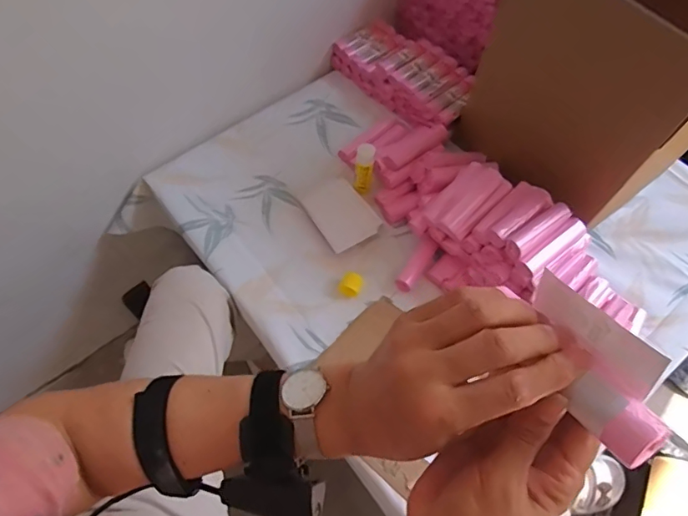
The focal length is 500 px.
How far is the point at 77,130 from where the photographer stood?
2.213ft

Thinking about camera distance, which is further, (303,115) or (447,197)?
(303,115)

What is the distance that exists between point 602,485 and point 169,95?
3.699 ft

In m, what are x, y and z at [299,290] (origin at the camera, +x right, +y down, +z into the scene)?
(-0.068, 0.050, 0.762)

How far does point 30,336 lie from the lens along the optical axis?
96.3 centimetres

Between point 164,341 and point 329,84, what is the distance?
1.868 feet

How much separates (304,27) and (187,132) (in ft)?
0.944

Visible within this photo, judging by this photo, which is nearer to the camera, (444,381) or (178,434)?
(444,381)

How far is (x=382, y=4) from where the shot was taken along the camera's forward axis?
0.954 m

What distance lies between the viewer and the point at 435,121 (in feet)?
2.807

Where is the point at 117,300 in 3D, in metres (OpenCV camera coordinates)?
(-0.480, 0.089, 1.057)

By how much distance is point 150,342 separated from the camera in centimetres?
69.3

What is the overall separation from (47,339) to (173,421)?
821 mm

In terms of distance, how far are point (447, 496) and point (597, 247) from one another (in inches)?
26.84

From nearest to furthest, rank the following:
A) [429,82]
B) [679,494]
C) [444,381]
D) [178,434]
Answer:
[444,381] < [178,434] < [429,82] < [679,494]

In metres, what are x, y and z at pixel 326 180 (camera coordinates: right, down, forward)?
(-0.030, -0.133, 0.861)

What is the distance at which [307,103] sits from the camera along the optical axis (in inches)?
36.89

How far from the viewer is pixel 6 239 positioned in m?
0.736

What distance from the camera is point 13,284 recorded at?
2.717 ft

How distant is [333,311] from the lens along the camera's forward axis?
72.5cm

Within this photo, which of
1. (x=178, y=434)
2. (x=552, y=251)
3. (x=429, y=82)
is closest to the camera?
(x=178, y=434)

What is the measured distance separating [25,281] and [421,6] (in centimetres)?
86.6

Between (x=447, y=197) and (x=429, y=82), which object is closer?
(x=447, y=197)
